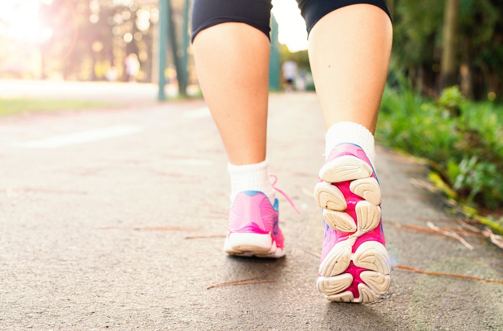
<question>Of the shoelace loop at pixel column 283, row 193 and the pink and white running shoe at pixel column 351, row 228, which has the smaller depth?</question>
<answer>pink and white running shoe</answer>
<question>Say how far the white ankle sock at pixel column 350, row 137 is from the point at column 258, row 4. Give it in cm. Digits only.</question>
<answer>30.1</answer>
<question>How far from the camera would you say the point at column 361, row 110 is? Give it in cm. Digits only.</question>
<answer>126.8</answer>
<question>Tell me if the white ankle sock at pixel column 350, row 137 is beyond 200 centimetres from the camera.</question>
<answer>no</answer>
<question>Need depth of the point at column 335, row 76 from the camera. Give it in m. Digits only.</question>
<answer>1.289</answer>
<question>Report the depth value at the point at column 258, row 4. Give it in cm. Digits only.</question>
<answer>138.6</answer>
